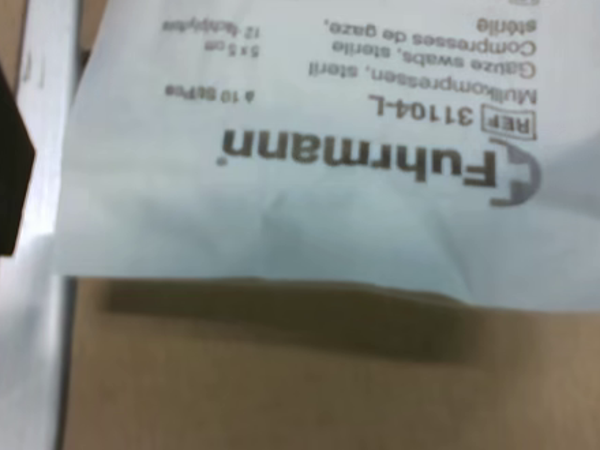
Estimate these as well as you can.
Q1. how far is it the point at <565, 431> to the point at <398, 329>
I need it in inches. Round it. Return JSON.
A1. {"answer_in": 1}

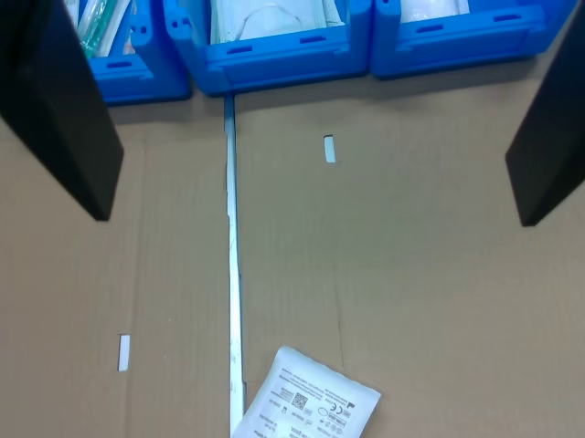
Q2. how far is it the point at <66, 173> to the point at <266, 123>
I need it in inches. Round it. Return JSON.
A2. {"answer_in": 16}

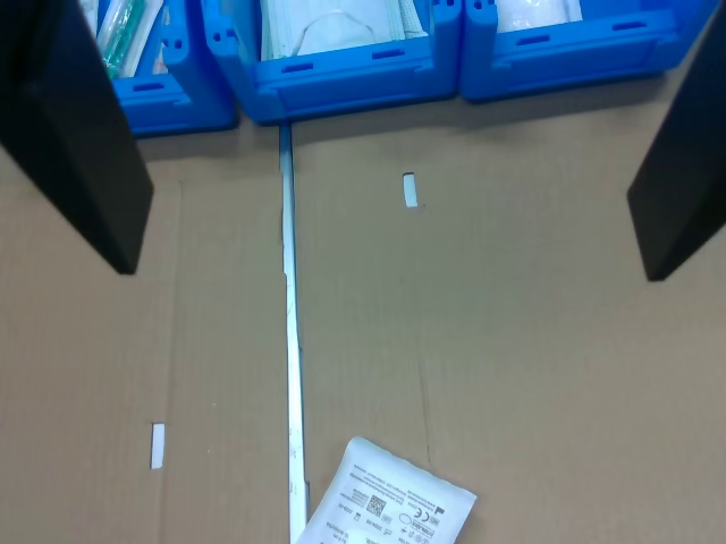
Q3. how far is it the point at <276, 384> to the point at <30, 494>
I need it in inches. Round it. Return JSON.
A3. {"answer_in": 6}

